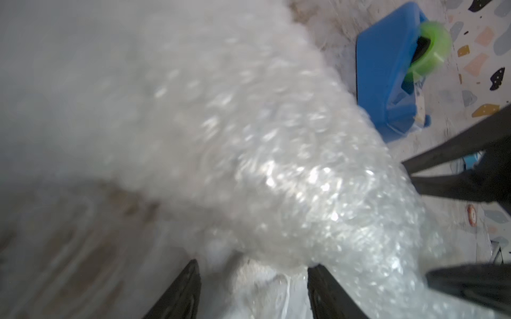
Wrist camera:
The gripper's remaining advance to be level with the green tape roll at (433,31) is 5.1in.
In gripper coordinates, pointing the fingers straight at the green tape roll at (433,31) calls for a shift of 6.3in to the right and 4.6in up.
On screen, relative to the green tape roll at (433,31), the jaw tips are lower.
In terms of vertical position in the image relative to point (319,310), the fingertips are further up.
